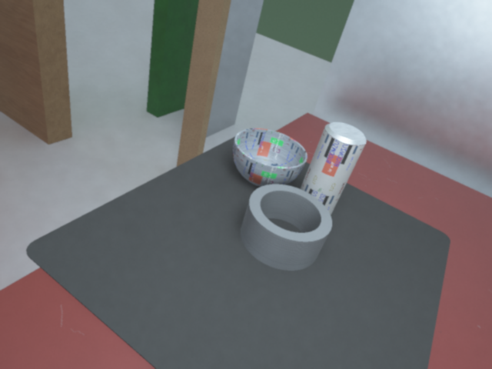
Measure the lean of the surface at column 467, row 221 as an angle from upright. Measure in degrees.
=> 90 deg
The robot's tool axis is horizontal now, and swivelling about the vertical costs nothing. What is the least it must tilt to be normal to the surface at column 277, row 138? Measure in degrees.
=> 4 deg
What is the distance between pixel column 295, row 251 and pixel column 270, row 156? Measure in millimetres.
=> 228 millimetres
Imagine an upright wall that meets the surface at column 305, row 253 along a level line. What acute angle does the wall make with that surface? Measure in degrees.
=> 0 deg
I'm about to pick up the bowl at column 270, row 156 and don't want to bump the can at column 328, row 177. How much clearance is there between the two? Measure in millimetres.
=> 17 millimetres
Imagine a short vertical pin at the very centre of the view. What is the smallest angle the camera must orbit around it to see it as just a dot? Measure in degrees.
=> 55 deg
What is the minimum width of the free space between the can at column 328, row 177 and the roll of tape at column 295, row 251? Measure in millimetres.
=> 6 millimetres
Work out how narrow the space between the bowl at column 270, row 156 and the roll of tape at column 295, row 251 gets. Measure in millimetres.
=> 29 millimetres
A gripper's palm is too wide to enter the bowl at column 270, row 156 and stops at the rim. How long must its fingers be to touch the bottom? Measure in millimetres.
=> 52 millimetres
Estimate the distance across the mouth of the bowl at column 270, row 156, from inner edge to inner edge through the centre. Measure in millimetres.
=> 106 millimetres
